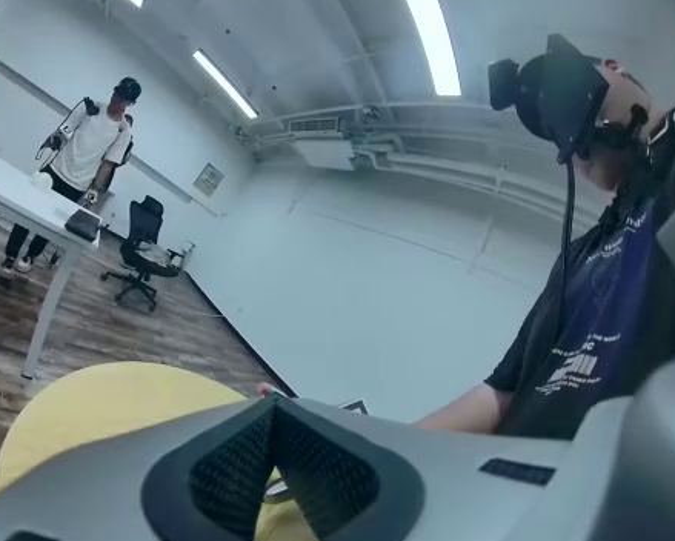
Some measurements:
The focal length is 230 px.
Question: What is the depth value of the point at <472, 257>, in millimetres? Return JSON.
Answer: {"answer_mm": 2542}

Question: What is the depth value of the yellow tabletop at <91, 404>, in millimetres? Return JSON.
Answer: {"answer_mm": 196}

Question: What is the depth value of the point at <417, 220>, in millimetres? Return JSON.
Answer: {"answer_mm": 2978}

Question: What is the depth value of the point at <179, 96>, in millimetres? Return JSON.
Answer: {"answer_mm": 3246}

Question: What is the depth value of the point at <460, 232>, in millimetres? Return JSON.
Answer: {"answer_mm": 2701}

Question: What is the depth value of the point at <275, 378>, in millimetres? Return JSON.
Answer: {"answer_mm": 2722}

